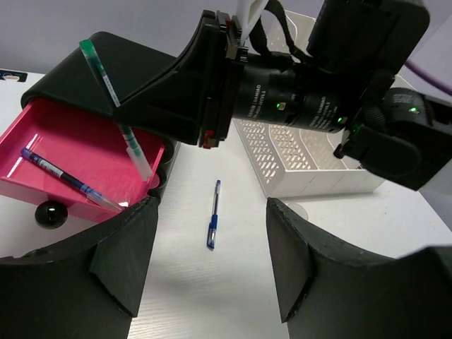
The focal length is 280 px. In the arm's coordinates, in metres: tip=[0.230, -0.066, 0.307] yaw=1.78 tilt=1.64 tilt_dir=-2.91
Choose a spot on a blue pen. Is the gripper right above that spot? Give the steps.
Blue pen: at (212, 226)
Going straight down, the gripper lands at: (141, 334)
Offset right in the picture ~ 0.091 m
Offset up in the picture ~ 0.176 m
Picture right, in the arm's axes = (cos(yaw), sin(yaw)) = (cos(1.78), sin(1.78)) = (-0.208, 0.978)
Picture up, in the arm's axes = (-sin(yaw), cos(yaw)) = (-0.978, -0.208)
Move = offset right * picture right + offset up * picture up = 0.091 * (-0.208, 0.978) + 0.176 * (-0.978, -0.208) = (-0.191, 0.052) m
Target = tip + move = (0.230, -0.066) + (-0.191, 0.052) = (0.039, -0.014) m
Length of the move = sqrt((-0.191)**2 + 0.052**2) = 0.198 m
Lined up (within 0.02 m)? 0.198 >= 0.02, so no
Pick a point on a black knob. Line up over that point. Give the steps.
Black knob: at (51, 215)
Going straight down, the gripper lands at: (141, 334)
Offset right in the picture ~ -0.126 m
Offset up in the picture ~ 0.078 m
Picture right, in the arm's axes = (cos(yaw), sin(yaw)) = (cos(1.78), sin(1.78)) = (-0.208, 0.978)
Picture up, in the arm's axes = (-sin(yaw), cos(yaw)) = (-0.978, -0.208)
Move = offset right * picture right + offset up * picture up = -0.126 * (-0.208, 0.978) + 0.078 * (-0.978, -0.208) = (-0.050, -0.139) m
Target = tip + move = (0.230, -0.066) + (-0.050, -0.139) = (0.180, -0.205) m
Length of the move = sqrt((-0.050)**2 + (-0.139)**2) = 0.148 m
Lined up before the move (within 0.02 m)? 0.148 >= 0.02, so no
